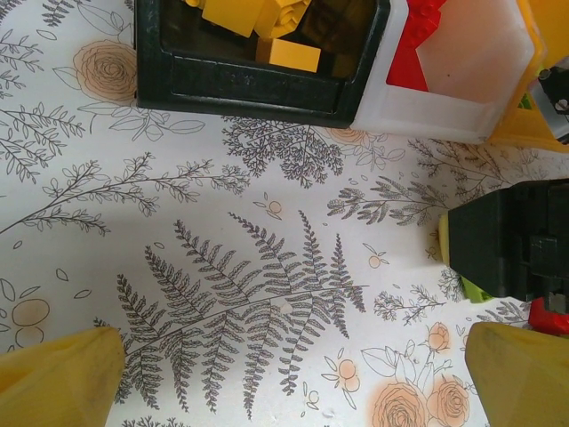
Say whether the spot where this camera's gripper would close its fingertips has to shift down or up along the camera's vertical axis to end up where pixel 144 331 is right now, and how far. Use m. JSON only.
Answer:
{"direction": "down", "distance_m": 0.020}

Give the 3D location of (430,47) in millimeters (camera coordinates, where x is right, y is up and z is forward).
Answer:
(122, 141, 292)

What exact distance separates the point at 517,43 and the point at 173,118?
8.96 inches

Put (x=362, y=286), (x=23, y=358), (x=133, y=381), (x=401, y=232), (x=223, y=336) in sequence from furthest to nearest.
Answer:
1. (x=401, y=232)
2. (x=362, y=286)
3. (x=223, y=336)
4. (x=133, y=381)
5. (x=23, y=358)

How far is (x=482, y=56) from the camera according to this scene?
0.818 feet

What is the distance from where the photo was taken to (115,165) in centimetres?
17.5

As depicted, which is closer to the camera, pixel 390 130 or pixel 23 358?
pixel 23 358

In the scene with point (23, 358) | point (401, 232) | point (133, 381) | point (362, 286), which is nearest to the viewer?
point (23, 358)

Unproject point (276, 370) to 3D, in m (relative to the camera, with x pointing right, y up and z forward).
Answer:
(-0.006, -0.080, 0.177)

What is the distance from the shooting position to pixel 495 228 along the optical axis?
18.5 centimetres

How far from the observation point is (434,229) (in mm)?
251

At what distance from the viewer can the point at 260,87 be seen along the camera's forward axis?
7.04 inches

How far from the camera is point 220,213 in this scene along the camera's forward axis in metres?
0.19

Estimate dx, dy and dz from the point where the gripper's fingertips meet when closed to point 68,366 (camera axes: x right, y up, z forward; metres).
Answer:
(-0.049, 0.002, -0.021)

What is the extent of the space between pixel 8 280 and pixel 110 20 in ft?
0.49

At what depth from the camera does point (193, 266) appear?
0.577ft

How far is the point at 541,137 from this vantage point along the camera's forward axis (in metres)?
0.28

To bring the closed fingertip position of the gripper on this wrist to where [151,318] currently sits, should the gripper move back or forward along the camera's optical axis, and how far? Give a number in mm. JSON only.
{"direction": "forward", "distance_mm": 68}

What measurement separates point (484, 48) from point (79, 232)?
28.5 cm

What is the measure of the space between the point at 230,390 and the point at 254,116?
140 millimetres

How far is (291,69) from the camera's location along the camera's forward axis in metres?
0.18

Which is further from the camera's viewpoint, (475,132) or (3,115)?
(475,132)

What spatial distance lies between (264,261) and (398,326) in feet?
0.31

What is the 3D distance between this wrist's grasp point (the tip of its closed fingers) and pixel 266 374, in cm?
9.4

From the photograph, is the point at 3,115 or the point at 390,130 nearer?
the point at 3,115

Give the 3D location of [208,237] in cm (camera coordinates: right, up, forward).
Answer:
(-4.2, -1.2, 18.3)

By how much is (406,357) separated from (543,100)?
161 millimetres
